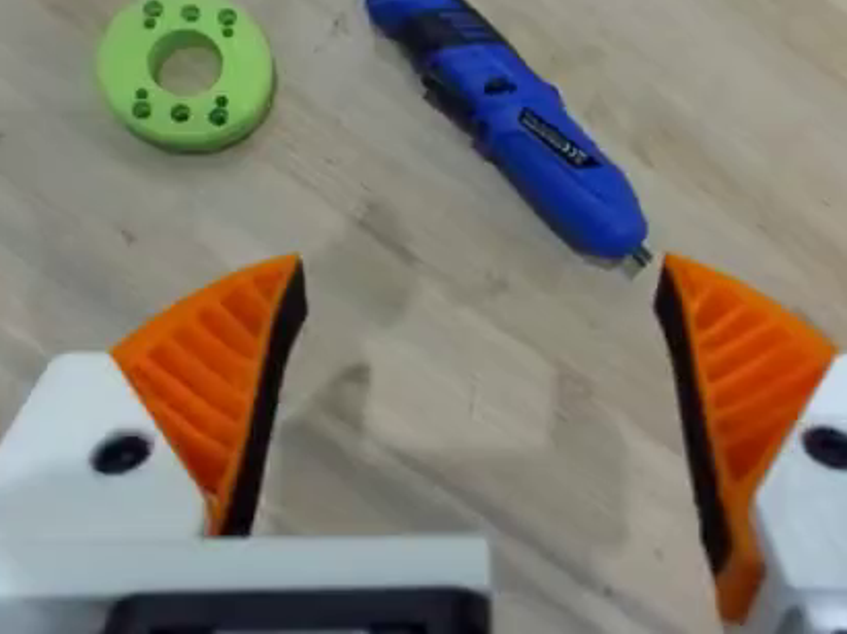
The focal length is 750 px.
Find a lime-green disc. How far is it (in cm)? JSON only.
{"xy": [188, 73], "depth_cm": 41.5}
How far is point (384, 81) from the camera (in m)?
0.438
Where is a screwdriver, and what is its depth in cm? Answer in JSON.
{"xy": [501, 110], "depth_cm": 40.5}
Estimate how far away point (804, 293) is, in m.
0.460
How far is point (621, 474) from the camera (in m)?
0.418
